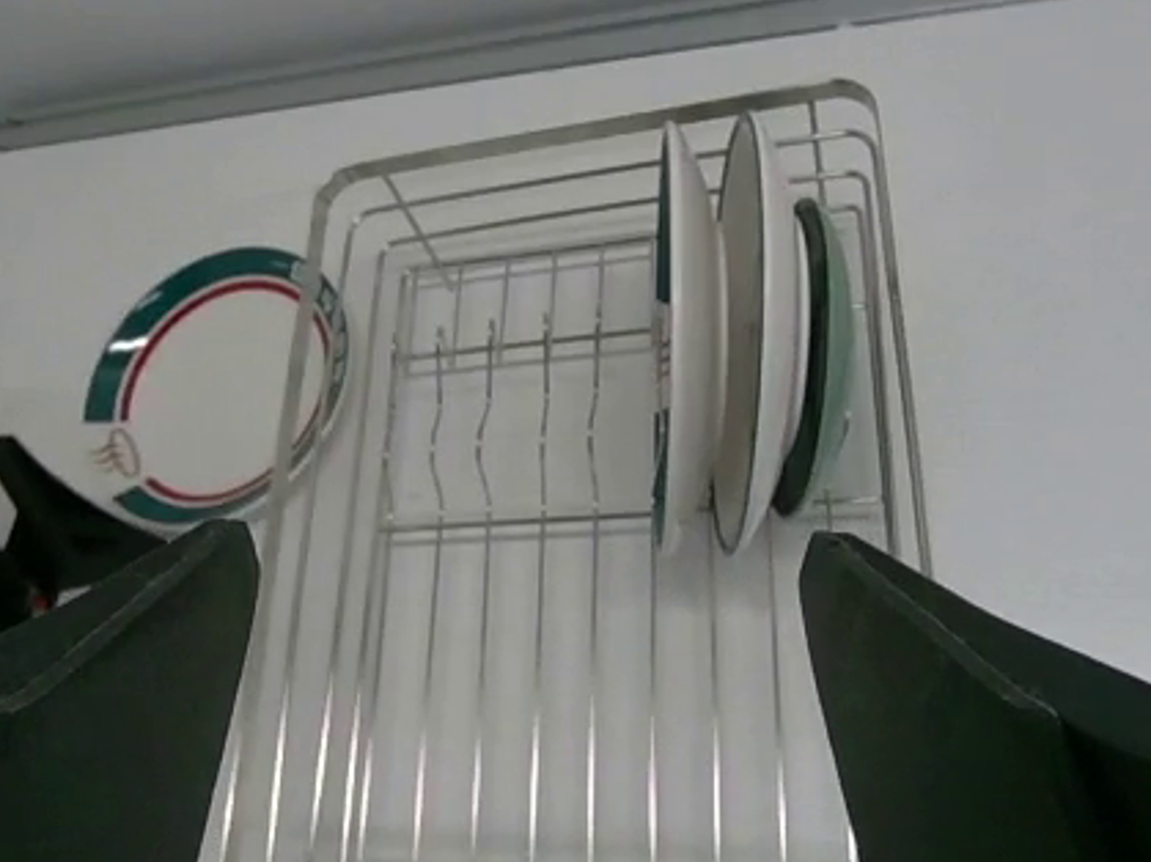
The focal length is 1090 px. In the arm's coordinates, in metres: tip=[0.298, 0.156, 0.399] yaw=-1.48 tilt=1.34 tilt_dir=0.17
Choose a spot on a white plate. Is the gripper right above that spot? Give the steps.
White plate: at (759, 242)
Where the gripper would land: (830, 826)
Gap right in the picture ≈ 0.017 m (as if seen from straight overhead; perspective puts the point's pixel left of the landing spot)
Gap up in the picture ≈ 0.198 m
Picture right, in the arm's axes = (cos(yaw), sin(yaw)) = (cos(-1.48), sin(-1.48)) = (0.091, -0.996)
Picture up, in the arm's axes = (-sin(yaw), cos(yaw)) = (0.996, 0.091)
Move = gap right × picture right + gap up × picture up = 0.017 × (0.091, -0.996) + 0.198 × (0.996, 0.091) = (0.199, 0.001) m
Target = tip + move = (0.298, 0.156) + (0.199, 0.001) = (0.497, 0.157) m
Length of the move = √(0.199² + 0.001²) = 0.199 m
Lined up (within 0.02 m)? 0.199 ≥ 0.02, so no
